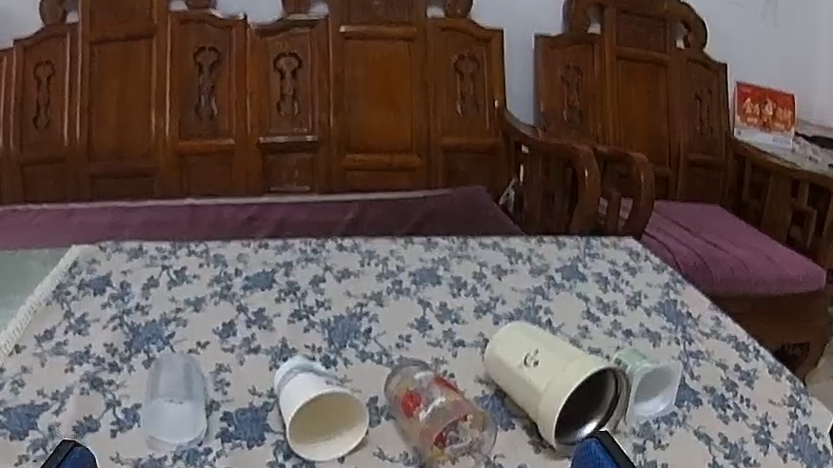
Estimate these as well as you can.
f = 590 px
> Looking at the frosted plastic cup seen at (176,383), how wide is it?
Roughly 5.5 cm.
> distance from camera to the frosted plastic cup seen at (176,383)?
The depth is 50.5 cm.
